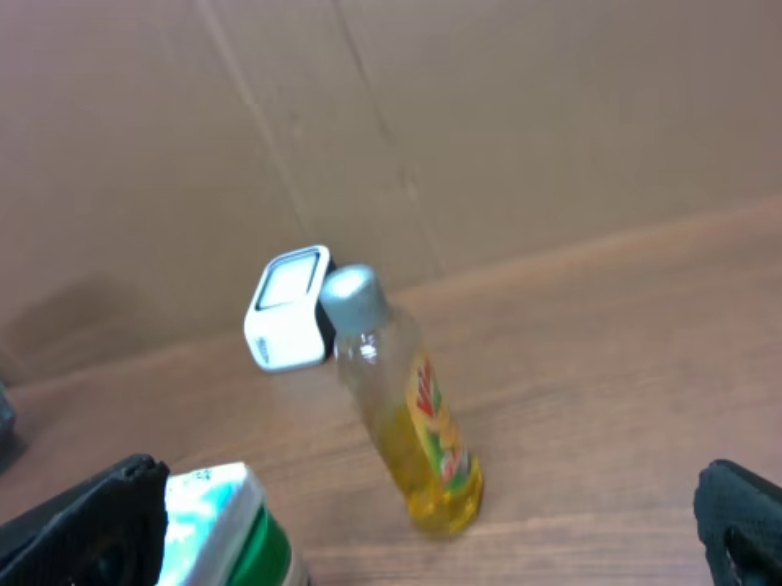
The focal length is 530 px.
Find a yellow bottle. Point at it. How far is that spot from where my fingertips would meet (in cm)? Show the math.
Where the fingertips would meet: pixel (443, 484), depth ≈ 9.5 cm
Yellow bottle: pixel (386, 373), depth ≈ 27.8 cm
Forward = object depth - fingertip depth = 27.8 - 9.5 = 18.3 cm
Right of the fingertips ≈ -3.0 cm
Down from the fingertips ≈ 0.9 cm
Total distance = √(forward² + right² + down²) = √(18.3² + (-3.0)² + 0.9²) = 18.6 cm
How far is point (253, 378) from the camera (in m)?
0.587
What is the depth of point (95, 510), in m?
0.072
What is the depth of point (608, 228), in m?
0.597
